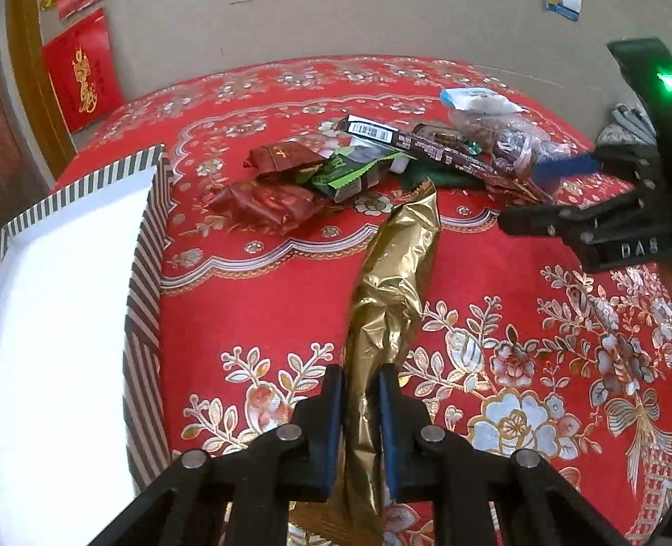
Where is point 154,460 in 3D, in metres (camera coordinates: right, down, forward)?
(-0.081, 0.078, 0.099)

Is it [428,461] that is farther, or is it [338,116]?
[338,116]

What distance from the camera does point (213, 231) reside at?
201 millimetres

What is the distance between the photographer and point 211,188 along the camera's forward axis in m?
0.23

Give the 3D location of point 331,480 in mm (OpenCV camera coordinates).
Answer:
(-2, 50, 64)

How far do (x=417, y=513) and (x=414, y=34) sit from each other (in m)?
0.82

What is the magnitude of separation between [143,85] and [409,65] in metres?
0.56

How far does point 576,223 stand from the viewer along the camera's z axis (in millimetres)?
119

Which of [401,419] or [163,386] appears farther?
[163,386]

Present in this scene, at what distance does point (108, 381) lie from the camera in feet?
0.43

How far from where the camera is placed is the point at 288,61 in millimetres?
530

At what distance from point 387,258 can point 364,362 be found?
0.05 metres

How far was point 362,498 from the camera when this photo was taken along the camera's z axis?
0.08 meters

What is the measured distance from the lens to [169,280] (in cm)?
17.6

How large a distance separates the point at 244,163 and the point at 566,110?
1.14 m

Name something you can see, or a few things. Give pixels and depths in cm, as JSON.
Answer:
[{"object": "long dark bar", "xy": [412, 142], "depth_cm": 21.9}, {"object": "green packet", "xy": [347, 170], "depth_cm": 19.0}, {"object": "red floral cloth", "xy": [538, 316], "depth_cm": 15.8}, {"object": "long gold foil snack packet", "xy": [392, 306], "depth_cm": 12.8}]

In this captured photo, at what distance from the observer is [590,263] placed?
0.11 metres

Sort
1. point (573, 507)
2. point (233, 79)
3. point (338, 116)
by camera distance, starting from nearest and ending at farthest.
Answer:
point (573, 507)
point (338, 116)
point (233, 79)
